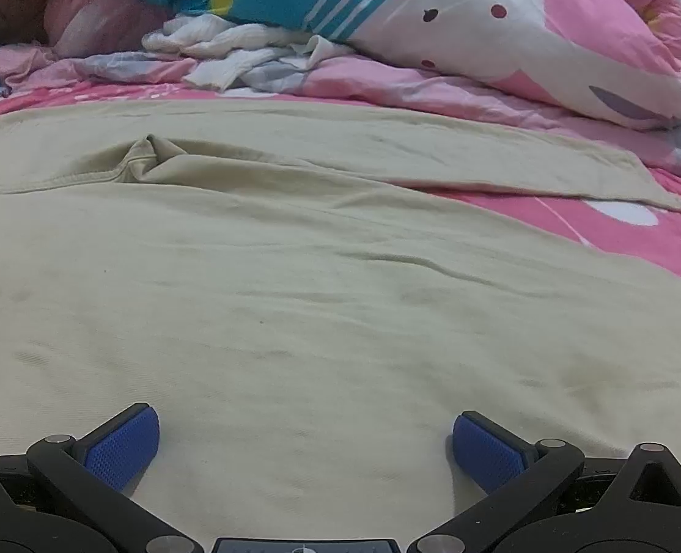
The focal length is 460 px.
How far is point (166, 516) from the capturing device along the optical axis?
0.108 m

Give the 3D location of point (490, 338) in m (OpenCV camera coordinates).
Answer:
(0.066, 0.026, 0.193)

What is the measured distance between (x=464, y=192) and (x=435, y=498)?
28.0 centimetres

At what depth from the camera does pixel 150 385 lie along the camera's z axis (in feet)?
0.480

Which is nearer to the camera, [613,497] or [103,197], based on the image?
[613,497]

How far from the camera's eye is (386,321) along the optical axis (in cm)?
19.5

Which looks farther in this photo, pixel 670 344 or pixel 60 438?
pixel 670 344

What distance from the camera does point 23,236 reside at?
208 mm

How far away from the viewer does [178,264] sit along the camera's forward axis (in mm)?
208

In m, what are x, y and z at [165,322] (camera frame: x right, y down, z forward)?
(-0.070, 0.018, 0.174)

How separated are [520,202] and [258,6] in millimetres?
481

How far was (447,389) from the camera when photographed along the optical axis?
0.165 metres

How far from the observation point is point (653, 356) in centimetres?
19.5

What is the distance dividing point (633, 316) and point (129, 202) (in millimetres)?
302

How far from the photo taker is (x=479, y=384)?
0.554ft

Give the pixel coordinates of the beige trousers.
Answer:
(279, 297)

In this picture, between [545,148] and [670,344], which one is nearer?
[670,344]

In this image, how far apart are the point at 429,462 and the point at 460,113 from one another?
517mm
